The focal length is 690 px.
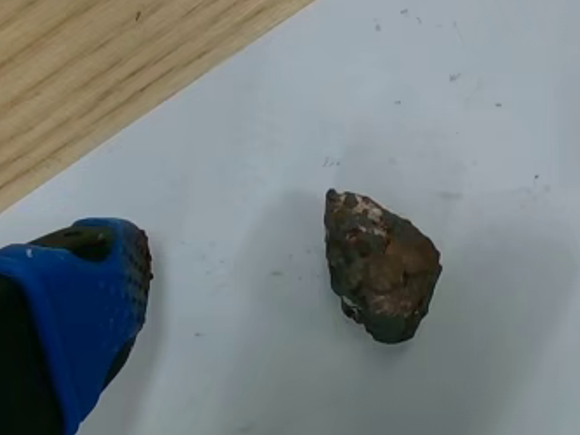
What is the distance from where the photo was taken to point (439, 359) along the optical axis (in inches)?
5.18

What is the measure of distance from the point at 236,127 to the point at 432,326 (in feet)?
0.17

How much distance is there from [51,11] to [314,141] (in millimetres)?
49

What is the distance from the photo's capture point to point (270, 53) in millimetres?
121

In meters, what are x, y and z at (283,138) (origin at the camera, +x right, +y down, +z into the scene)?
(-0.001, -0.014, 0.124)

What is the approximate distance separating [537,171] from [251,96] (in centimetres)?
5.4

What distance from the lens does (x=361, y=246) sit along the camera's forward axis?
0.369 feet

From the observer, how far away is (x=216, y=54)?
121mm

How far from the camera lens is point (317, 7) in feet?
0.39

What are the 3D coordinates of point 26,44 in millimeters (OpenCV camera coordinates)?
(-44, -29, 120)

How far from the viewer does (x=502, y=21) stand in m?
0.12

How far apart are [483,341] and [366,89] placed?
2.12 inches

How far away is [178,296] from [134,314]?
0.70 inches

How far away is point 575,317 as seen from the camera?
0.428 feet

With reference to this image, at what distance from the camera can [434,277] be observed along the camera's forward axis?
0.12 meters

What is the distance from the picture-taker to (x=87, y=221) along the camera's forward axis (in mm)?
116

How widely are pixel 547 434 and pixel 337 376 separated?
0.05 meters

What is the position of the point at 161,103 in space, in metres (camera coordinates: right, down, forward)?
(-0.022, -0.020, 0.122)
